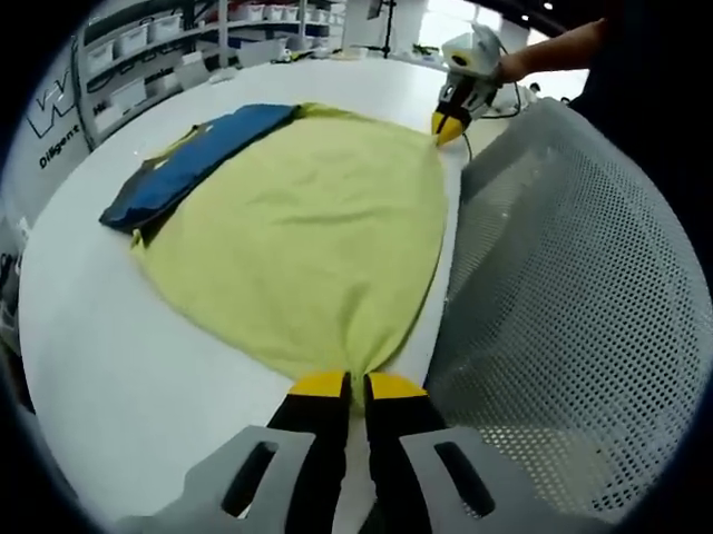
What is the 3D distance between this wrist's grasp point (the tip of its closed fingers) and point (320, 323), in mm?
30

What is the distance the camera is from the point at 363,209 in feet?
0.638

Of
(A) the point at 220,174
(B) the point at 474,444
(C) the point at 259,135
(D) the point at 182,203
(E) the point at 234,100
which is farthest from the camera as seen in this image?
(E) the point at 234,100

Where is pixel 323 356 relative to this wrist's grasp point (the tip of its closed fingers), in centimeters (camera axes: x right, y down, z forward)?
(-1.8, 0.0, 0.0)

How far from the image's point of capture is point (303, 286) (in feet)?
0.486

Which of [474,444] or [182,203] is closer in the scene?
[474,444]

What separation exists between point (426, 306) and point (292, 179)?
16.4 cm

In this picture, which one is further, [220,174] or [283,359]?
[220,174]

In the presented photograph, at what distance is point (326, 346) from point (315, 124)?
0.306 m

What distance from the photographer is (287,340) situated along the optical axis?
12.7cm

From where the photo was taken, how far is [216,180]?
204mm

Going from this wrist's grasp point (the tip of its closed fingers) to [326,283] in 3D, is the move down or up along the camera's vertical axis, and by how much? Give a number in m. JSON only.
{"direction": "up", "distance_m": 0.040}

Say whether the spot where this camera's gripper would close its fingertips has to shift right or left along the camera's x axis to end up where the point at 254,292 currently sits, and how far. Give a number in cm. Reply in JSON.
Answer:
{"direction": "left", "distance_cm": 6.6}

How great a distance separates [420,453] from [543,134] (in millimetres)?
290

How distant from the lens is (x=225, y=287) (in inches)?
5.51

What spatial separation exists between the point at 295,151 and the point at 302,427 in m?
0.262

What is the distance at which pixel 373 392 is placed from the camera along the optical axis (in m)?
0.088

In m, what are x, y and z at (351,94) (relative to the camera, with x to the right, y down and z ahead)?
(-0.023, -0.397, 0.440)

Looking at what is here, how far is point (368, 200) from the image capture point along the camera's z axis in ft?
0.664

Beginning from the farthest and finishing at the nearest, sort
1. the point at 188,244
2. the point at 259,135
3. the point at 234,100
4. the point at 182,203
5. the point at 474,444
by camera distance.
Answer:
the point at 234,100 → the point at 259,135 → the point at 182,203 → the point at 188,244 → the point at 474,444

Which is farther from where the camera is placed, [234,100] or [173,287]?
[234,100]

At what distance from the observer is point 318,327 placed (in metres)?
0.134

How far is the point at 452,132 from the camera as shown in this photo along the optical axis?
276 millimetres

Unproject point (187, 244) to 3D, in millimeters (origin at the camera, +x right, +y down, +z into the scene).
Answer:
(-144, -19, 157)

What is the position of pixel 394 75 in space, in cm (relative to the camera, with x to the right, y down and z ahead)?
(13.7, -78.0, 72.3)

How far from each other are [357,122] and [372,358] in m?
0.325

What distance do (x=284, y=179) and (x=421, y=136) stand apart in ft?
0.726
